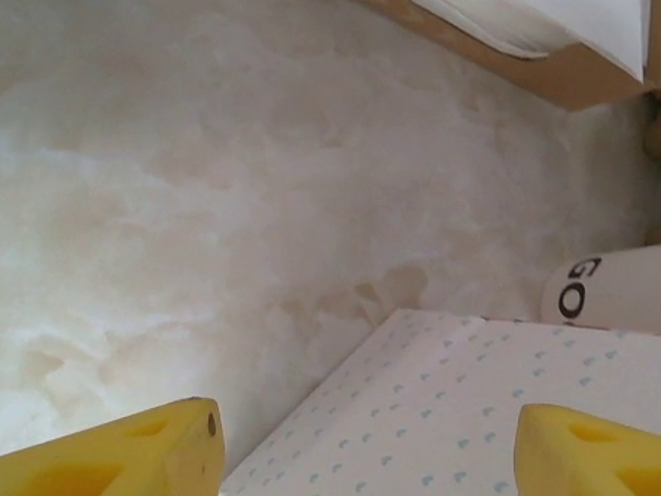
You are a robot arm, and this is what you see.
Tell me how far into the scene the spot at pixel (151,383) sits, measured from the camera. about 0.231m
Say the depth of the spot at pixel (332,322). about 0.265m
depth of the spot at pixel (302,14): about 0.264m
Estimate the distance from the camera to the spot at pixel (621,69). about 0.274m
